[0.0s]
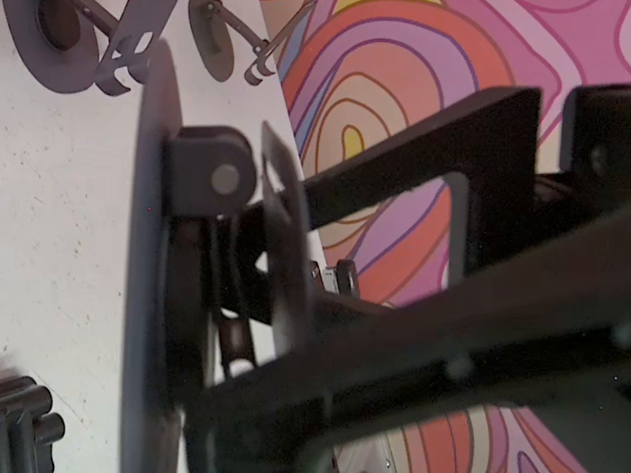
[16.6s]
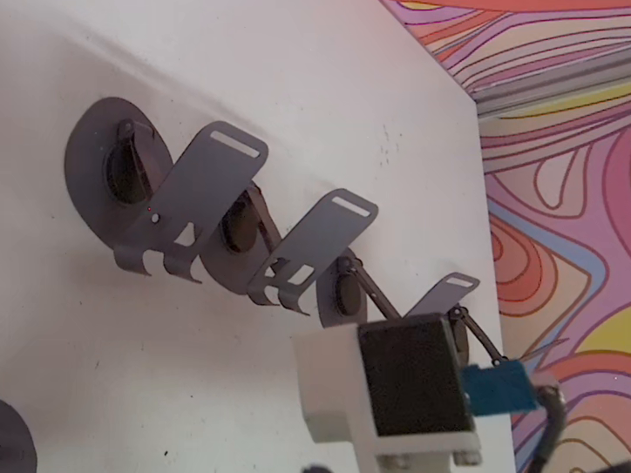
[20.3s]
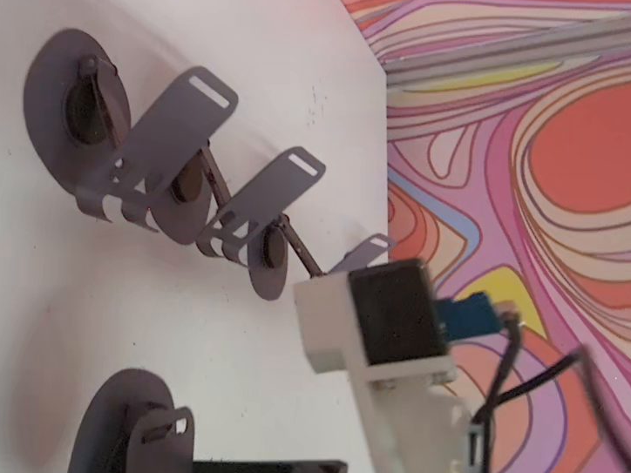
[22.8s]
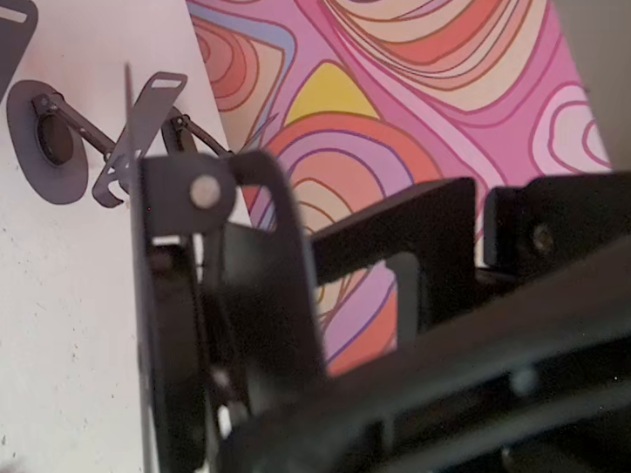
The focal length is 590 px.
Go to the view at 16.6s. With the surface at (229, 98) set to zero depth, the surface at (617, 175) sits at 48.5 cm.
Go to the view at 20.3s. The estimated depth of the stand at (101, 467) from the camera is 22.8 cm.
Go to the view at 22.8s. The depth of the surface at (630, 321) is 7.5 cm.
